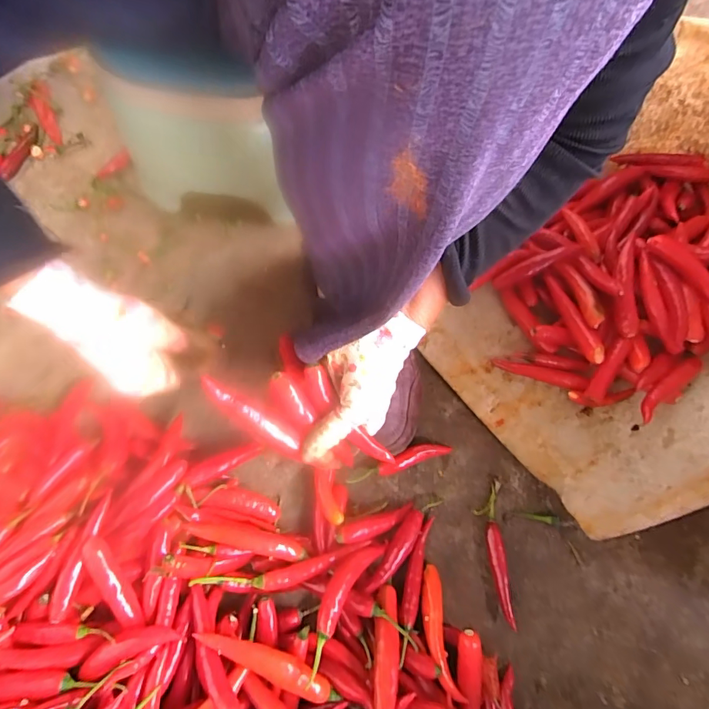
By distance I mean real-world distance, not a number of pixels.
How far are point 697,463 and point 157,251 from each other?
60.5 cm

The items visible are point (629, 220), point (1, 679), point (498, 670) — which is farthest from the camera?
point (629, 220)

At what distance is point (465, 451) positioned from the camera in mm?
473

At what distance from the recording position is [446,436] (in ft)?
1.571

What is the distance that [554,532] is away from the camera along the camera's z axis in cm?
45.2

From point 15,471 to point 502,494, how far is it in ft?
1.589

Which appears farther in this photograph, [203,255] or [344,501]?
[203,255]

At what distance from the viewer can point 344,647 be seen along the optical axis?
1.265 ft

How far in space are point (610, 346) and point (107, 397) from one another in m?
0.538

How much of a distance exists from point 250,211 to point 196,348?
0.785ft

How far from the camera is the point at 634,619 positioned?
42.7 cm

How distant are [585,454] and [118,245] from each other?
0.579 metres

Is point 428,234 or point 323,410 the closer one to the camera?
point 428,234

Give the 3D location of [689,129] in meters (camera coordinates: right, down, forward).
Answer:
(0.378, -0.254, 0.499)

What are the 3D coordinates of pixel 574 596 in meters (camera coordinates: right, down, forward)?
(0.216, 0.238, 0.435)

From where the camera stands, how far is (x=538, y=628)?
1.396 feet

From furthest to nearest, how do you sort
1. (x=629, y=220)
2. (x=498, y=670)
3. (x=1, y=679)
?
(x=629, y=220), (x=498, y=670), (x=1, y=679)

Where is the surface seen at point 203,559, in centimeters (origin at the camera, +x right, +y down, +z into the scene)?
(-13.6, 18.4, 39.7)

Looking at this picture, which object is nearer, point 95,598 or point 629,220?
point 95,598

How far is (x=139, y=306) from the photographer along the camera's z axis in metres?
0.312

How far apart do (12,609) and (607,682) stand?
0.527 metres

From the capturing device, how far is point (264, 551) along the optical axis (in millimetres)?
408

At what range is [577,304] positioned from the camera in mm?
474
